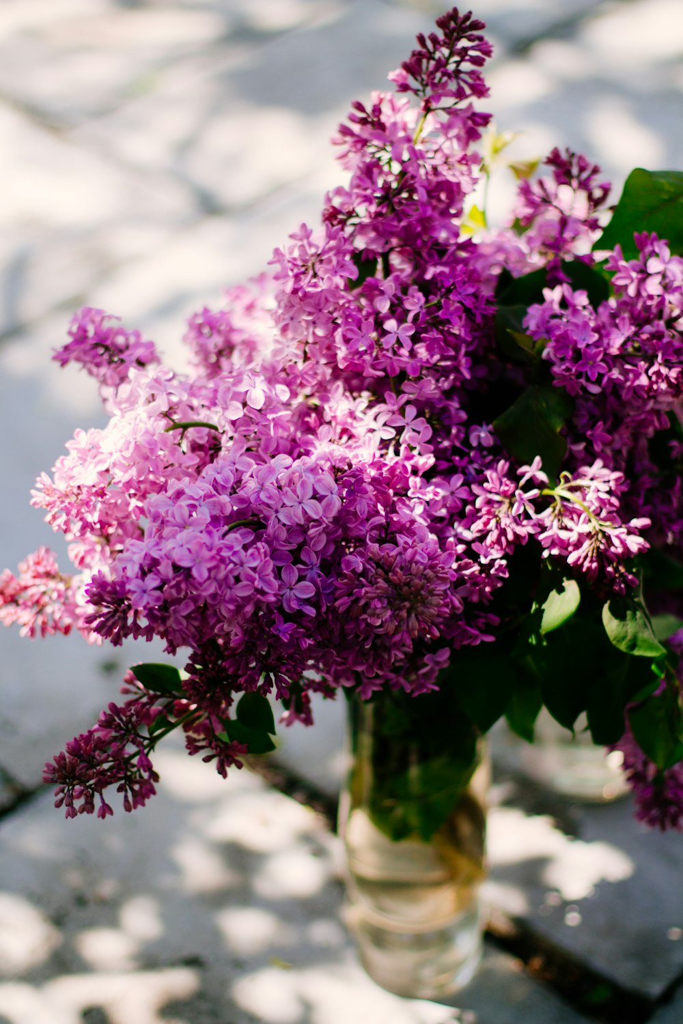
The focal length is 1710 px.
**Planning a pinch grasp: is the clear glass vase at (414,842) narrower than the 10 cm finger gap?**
yes

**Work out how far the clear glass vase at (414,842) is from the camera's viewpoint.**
79.7 cm

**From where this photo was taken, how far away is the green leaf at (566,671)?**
67.2 cm

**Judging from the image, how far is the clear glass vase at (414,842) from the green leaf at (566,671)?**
16.4 cm

